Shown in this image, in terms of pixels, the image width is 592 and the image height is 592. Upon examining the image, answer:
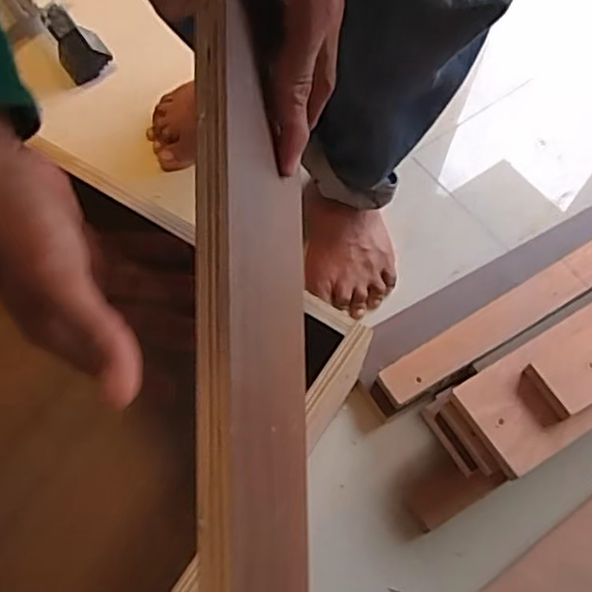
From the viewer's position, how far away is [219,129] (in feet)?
1.100

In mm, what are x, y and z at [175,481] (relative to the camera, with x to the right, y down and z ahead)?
(-123, 192, 618)

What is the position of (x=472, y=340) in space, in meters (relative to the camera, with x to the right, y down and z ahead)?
(0.193, 0.054, 0.696)

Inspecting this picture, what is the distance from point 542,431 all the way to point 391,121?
0.317 meters

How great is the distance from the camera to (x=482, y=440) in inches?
23.09

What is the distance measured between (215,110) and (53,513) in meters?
0.456

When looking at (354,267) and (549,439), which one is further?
(354,267)

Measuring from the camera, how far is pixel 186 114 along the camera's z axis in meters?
0.839

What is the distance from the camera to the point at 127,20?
902mm

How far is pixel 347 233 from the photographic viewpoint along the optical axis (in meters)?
0.742

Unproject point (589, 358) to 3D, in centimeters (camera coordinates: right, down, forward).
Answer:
(28.1, 6.4, 60.9)

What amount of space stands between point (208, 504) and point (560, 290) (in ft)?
1.820

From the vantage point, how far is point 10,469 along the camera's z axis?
0.622m

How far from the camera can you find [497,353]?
67.8cm

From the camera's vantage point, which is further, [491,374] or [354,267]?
[354,267]

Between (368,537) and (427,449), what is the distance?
0.368ft

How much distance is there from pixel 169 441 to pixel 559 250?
1.655ft

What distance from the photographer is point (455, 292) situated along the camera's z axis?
0.748 m

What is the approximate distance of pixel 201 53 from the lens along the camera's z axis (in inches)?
13.58

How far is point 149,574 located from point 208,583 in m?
0.325
